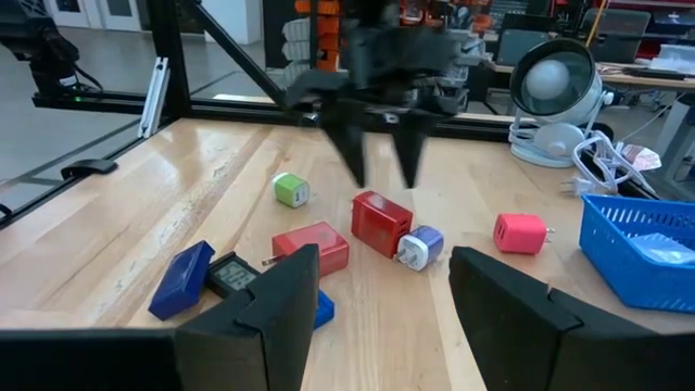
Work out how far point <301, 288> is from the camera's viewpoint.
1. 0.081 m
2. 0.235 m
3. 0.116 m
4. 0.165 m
1
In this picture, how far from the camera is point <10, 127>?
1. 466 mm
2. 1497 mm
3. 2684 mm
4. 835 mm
3
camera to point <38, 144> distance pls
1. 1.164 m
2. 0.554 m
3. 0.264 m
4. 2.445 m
4
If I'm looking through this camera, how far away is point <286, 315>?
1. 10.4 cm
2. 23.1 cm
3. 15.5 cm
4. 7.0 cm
4
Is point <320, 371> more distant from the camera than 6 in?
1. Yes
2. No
1
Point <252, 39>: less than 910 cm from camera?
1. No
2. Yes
2
